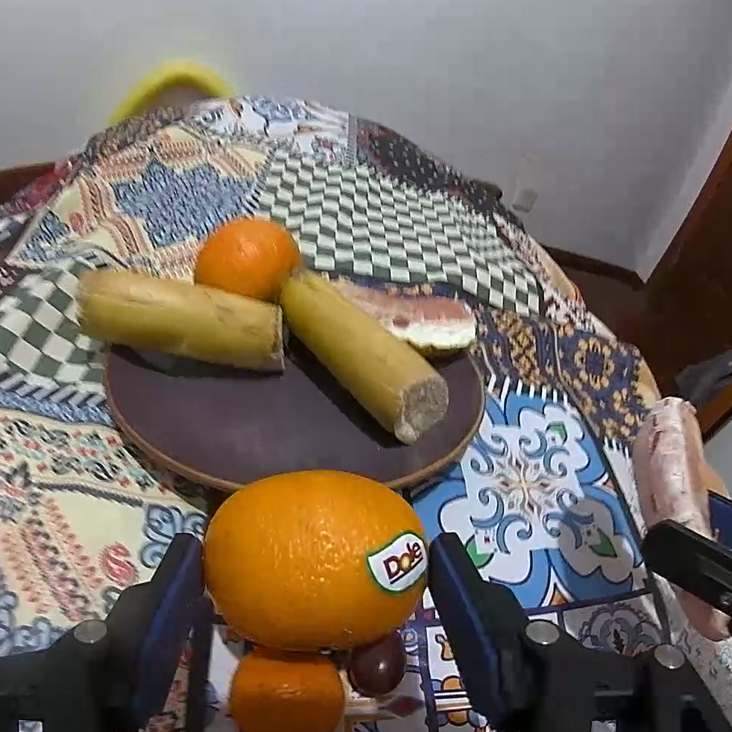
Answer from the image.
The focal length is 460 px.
**Question:** Compare the depth of the dark round plate and the orange located at (315,558). Which is farther?
**Answer:** dark round plate

**Question:** Edge to edge, how wide is the orange located at (315,558) (centimeters)? Leave out the unit.
**Answer:** 5.4

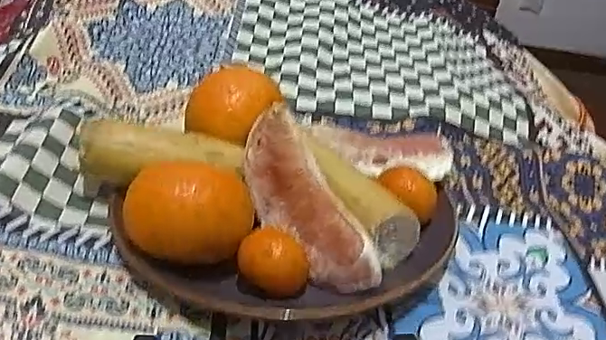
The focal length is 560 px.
**Question:** Edge to edge, how wide is the tangerine located at (184,211) (centimeters)? Leave out the unit.
**Answer:** 6.1

